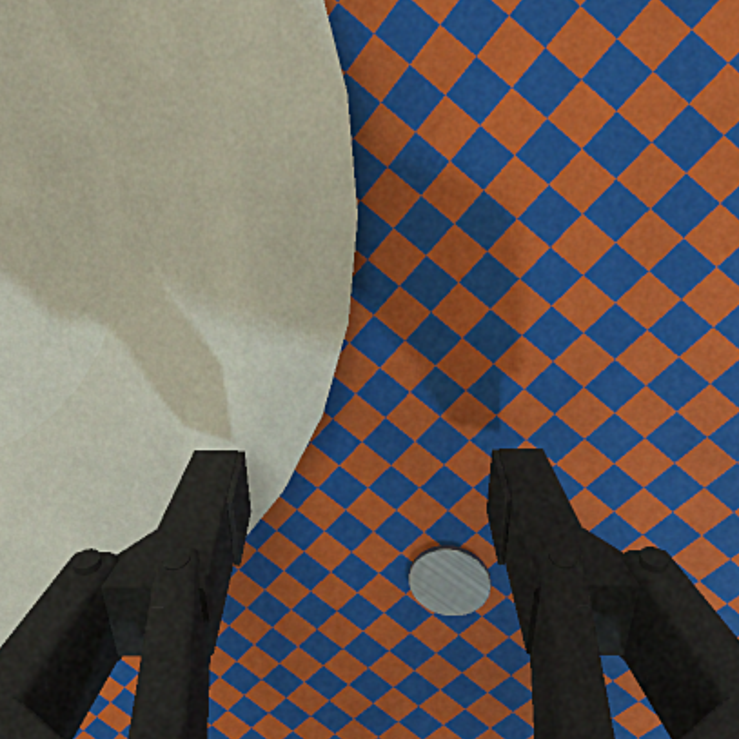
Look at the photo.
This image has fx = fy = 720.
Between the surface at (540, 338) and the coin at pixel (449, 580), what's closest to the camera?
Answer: The surface at (540, 338) is nearer the lens.
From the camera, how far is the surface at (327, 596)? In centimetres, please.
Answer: I'd say 20.1 centimetres.
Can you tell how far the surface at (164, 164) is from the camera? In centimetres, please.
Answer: Estimated at 15.0 centimetres.
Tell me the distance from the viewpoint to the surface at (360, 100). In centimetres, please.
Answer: About 14.6 centimetres from the camera.
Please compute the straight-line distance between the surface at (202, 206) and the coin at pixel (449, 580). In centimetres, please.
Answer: Just about 11.2 centimetres.
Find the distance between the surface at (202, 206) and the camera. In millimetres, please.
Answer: Looks like 150 millimetres.
